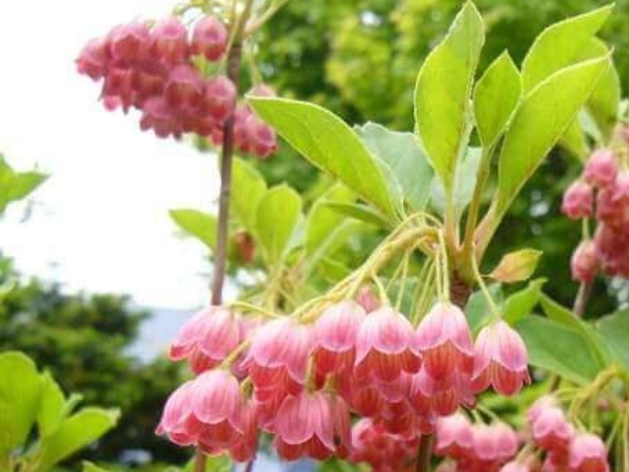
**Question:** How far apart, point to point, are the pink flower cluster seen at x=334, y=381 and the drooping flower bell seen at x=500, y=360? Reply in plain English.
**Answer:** Just about 2.4 cm.

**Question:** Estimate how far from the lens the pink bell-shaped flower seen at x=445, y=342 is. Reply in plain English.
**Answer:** Its depth is about 25.3 cm.

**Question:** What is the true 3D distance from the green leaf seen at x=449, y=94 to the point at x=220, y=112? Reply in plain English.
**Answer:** It's about 11.7 cm.

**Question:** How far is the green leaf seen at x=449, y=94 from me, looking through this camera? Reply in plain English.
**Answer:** It's about 25.9 cm away.

